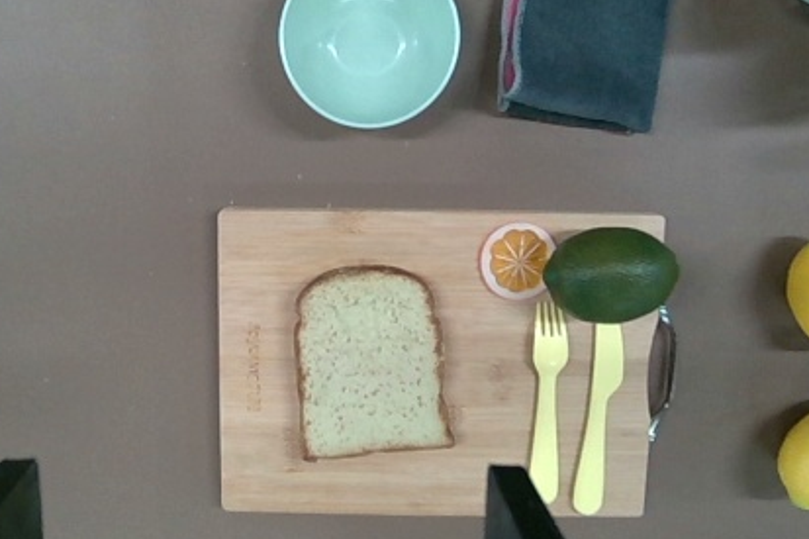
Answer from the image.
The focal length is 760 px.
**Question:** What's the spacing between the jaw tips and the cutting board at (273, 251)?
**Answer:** approx. 16 inches

